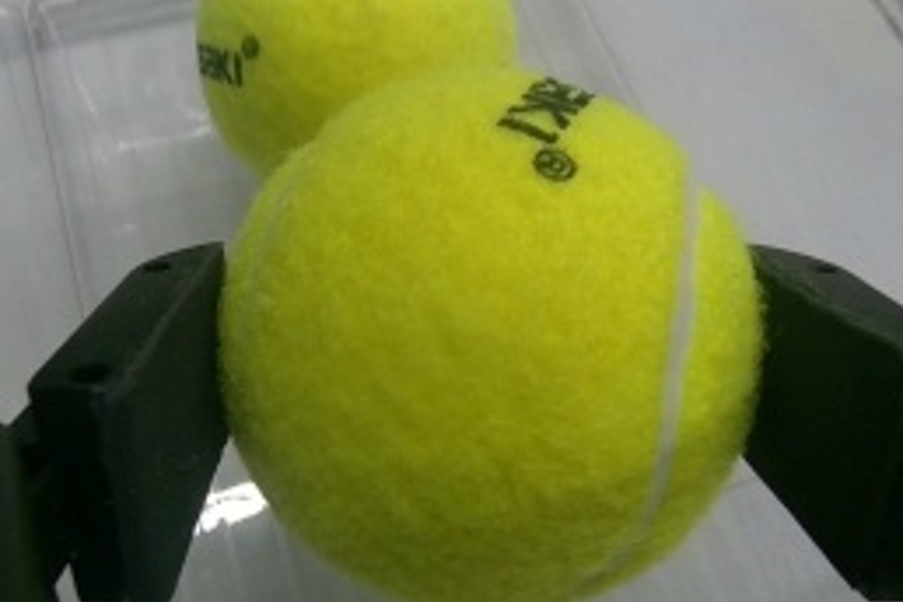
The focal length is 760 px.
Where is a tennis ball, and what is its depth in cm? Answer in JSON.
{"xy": [334, 19], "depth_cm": 12.2}
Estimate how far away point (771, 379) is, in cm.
9.5
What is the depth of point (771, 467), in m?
0.096
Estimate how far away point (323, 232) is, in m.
0.066
